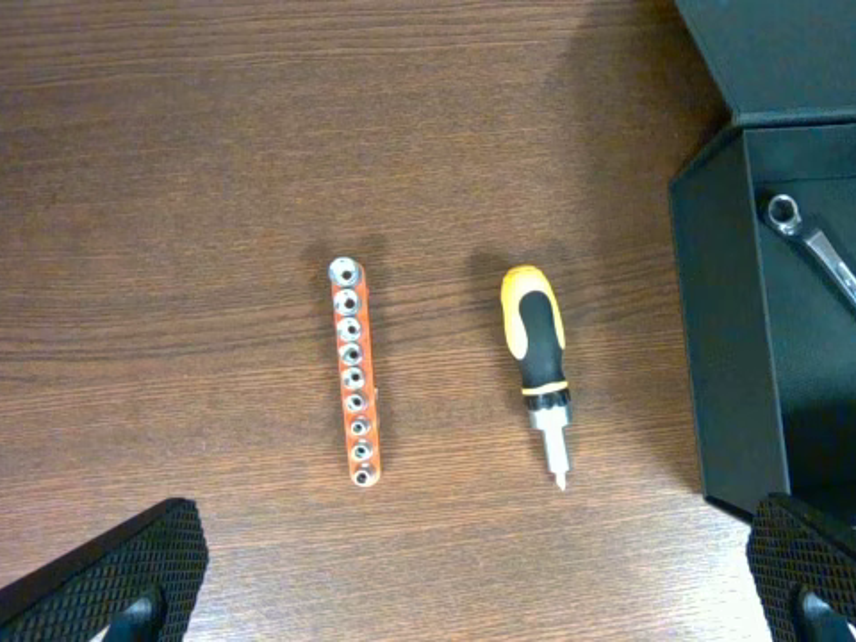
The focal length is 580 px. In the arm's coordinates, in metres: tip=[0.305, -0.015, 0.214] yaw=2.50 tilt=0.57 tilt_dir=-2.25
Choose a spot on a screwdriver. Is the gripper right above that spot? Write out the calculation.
Screwdriver: at (534, 321)
Where the gripper would land: (470, 432)
Offset right in the picture ~ 0.031 m
Offset up in the picture ~ 0.057 m
Picture right, in the arm's axes = (cos(yaw), sin(yaw)) = (cos(2.50), sin(2.50)) = (-0.801, 0.598)
Picture up, in the arm's axes = (-sin(yaw), cos(yaw)) = (-0.598, -0.801)
Move = offset right * picture right + offset up * picture up = 0.031 * (-0.801, 0.598) + 0.057 * (-0.598, -0.801) = (-0.059, -0.027) m
Target = tip + move = (0.305, -0.015) + (-0.059, -0.027) = (0.246, -0.042) m
Length of the move = sqrt((-0.059)**2 + (-0.027)**2) = 0.065 m
Lined up (within 0.02 m)? 0.065 >= 0.02, so no
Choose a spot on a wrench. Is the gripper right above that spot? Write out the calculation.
Wrench: at (803, 232)
Where the gripper would land: (470, 432)
Offset right in the picture ~ 0.191 m
Offset up in the picture ~ 0.114 m
Picture right, in the arm's axes = (cos(yaw), sin(yaw)) = (cos(2.50), sin(2.50)) = (-0.801, 0.598)
Picture up, in the arm's axes = (-sin(yaw), cos(yaw)) = (-0.598, -0.801)
Move = offset right * picture right + offset up * picture up = 0.191 * (-0.801, 0.598) + 0.114 * (-0.598, -0.801) = (-0.221, 0.023) m
Target = tip + move = (0.305, -0.015) + (-0.221, 0.023) = (0.084, 0.008) m
Length of the move = sqrt((-0.221)**2 + 0.023**2) = 0.222 m
Lined up (within 0.02 m)? 0.222 >= 0.02, so no
